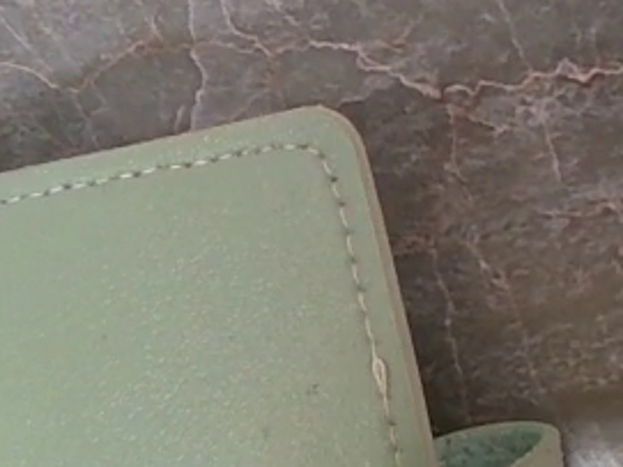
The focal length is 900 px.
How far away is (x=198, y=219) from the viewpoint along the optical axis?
100 mm

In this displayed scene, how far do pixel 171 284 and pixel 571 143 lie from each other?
0.048 metres

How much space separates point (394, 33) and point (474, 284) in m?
0.032

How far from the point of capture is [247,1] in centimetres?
11.0

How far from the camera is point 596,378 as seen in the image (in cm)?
10.6

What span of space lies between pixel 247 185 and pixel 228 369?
0.067ft

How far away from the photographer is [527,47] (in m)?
0.101

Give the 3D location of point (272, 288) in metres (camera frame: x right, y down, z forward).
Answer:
(-0.004, 0.006, 0.098)

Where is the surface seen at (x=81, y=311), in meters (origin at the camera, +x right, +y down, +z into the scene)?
(-0.025, 0.009, 0.107)

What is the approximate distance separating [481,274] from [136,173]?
0.136 feet

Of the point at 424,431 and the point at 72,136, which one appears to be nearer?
the point at 424,431

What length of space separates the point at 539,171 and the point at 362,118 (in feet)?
0.073

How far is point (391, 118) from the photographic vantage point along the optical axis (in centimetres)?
10.7

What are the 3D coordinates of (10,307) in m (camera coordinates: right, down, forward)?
(-0.034, 0.008, 0.110)

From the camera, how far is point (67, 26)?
0.118 meters

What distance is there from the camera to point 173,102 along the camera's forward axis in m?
0.116

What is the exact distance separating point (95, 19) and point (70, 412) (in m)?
0.048

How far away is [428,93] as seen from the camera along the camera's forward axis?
10.5 cm

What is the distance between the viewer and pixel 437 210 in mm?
108
